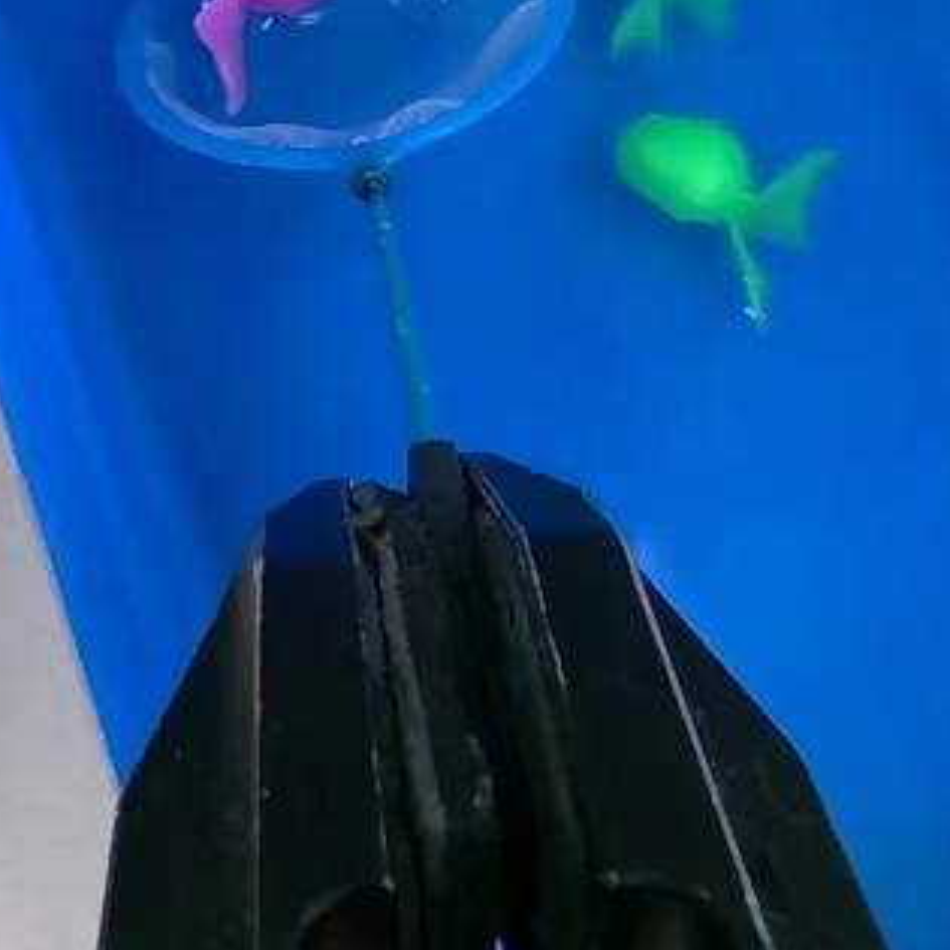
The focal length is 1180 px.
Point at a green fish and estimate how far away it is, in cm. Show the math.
Location: (683, 167)
Edges: (620, 168), (802, 240)
Apparent size = √((802 - 620)² + (240 - 168)²) = 196 px
Actual size ≈ 3.3 cm
Depth = focal length × actual size / apparent size = 1180 × 3.3 / 196 = 19.9 cm
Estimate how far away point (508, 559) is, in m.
0.073
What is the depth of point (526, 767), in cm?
6.3
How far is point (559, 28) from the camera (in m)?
0.177
